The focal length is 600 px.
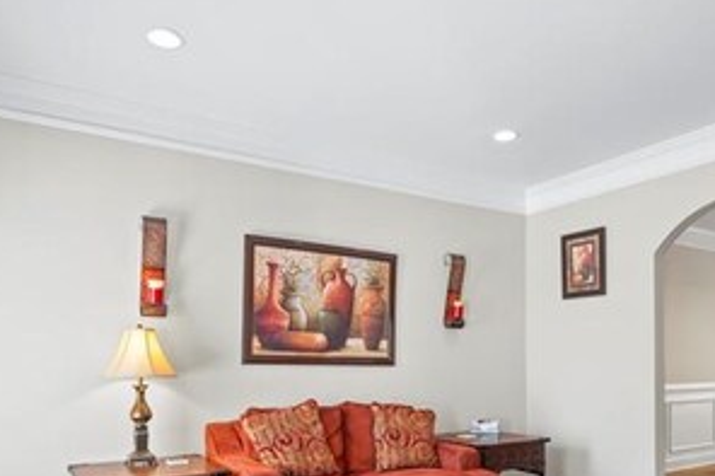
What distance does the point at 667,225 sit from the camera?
13.3ft

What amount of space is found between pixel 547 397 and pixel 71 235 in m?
3.62

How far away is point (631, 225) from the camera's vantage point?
429 cm

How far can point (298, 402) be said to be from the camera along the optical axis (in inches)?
156

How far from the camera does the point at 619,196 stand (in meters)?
4.44

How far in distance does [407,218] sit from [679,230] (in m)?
1.93

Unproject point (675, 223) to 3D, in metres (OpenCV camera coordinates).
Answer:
(2.16, -0.08, 4.00)

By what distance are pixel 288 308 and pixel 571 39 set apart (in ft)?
7.49

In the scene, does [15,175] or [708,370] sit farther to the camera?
[708,370]

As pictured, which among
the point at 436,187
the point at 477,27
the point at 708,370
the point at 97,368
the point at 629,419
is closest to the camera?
the point at 477,27

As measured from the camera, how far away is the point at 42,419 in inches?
129

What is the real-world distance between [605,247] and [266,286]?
2.50 meters

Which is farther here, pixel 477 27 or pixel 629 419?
pixel 629 419

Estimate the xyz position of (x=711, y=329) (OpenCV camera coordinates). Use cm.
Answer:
(413, 108, 661)

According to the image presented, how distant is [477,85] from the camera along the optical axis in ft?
11.2

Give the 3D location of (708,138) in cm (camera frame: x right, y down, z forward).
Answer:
(227, -61, 387)

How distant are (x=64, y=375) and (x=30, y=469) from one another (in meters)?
0.52

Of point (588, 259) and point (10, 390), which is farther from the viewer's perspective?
point (588, 259)

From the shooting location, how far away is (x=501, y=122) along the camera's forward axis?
12.7 ft

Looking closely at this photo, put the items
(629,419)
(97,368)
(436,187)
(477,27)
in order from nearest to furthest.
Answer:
(477,27) < (97,368) < (629,419) < (436,187)

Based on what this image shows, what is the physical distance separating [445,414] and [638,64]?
2.74 metres

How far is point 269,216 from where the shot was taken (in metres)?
4.12

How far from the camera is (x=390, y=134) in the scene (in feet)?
13.5
